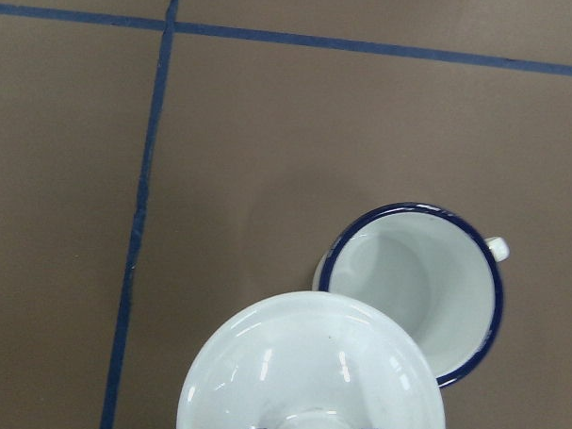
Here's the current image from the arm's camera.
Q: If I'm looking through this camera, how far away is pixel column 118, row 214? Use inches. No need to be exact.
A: approx. 14in
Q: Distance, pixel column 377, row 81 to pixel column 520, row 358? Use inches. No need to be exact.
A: approx. 10in
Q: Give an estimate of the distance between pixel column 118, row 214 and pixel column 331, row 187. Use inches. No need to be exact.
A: approx. 7in
